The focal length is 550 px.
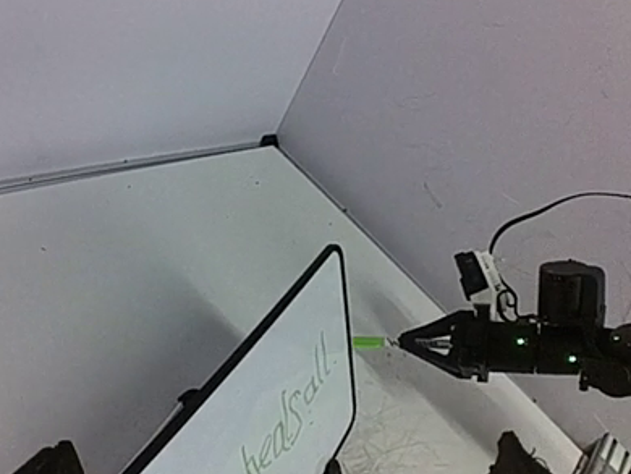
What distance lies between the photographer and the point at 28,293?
1.688ft

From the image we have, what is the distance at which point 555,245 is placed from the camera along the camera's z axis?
0.706 meters

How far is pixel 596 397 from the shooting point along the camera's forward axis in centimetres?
71.2

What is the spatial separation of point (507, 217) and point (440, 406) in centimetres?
27.7

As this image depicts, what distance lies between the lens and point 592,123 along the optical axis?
635 millimetres

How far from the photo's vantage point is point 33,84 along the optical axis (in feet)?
1.848

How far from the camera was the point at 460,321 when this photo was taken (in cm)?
58.3

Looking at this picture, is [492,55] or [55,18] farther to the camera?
[492,55]

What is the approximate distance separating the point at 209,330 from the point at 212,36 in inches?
15.59

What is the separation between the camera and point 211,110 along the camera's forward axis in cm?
82.3

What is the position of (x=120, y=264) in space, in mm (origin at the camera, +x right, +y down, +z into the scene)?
(-222, 33, 602)

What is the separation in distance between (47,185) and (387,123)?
1.658 ft

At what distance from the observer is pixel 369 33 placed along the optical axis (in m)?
0.816

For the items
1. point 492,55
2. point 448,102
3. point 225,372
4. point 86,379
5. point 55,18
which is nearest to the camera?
point 225,372

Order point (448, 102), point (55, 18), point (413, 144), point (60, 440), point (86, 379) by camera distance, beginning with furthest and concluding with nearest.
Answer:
point (413, 144) > point (448, 102) > point (55, 18) > point (86, 379) > point (60, 440)

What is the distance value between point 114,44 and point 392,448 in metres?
0.570

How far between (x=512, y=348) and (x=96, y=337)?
1.365 ft

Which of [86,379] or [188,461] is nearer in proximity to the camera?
[188,461]

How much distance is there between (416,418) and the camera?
2.048 ft

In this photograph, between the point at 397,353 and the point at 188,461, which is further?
the point at 397,353

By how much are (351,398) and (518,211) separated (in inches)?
14.59

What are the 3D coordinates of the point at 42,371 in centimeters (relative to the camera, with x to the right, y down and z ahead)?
(-25.3, 12.9, 46.3)

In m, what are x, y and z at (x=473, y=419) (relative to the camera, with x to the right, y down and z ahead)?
(0.202, 0.234, 0.660)
